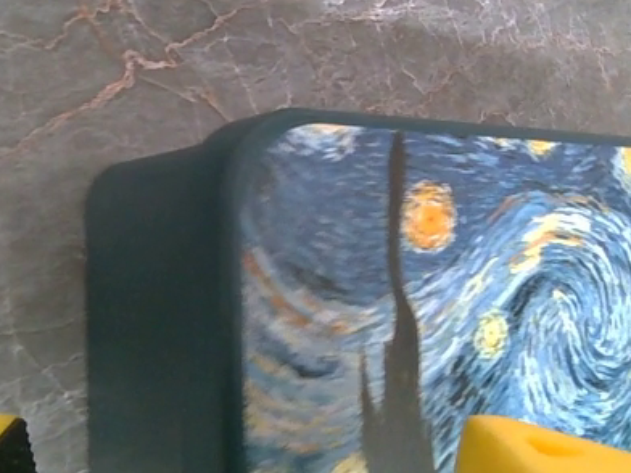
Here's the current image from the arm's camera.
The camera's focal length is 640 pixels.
<question>What is the distance between the camera and point (261, 337)? Use a full sentence.</question>
<answer>The distance from the camera to point (261, 337) is 92 mm.</answer>
<question>hey which is further back, point (36, 219) or point (309, 97)
Use a full sentence.</question>
<answer>Between point (309, 97) and point (36, 219), the one that lies farther from the camera is point (309, 97).</answer>
<question>What is the distance between the camera and point (430, 8)? Use a full sentence.</question>
<answer>By my estimate, point (430, 8) is 222 mm from the camera.</answer>
<question>Does point (78, 308) lie farther from the camera than point (298, 153)?</question>
<answer>yes</answer>
<question>How much distance separates the camera from point (557, 390)? Use a full sentence.</question>
<answer>The photo places point (557, 390) at a depth of 134 mm.</answer>
<question>If you measured straight from point (261, 337) to point (36, 219) with a ruler, what would you get? Use a full sentence.</question>
<answer>The distance separating point (261, 337) and point (36, 219) is roughly 78 mm.</answer>
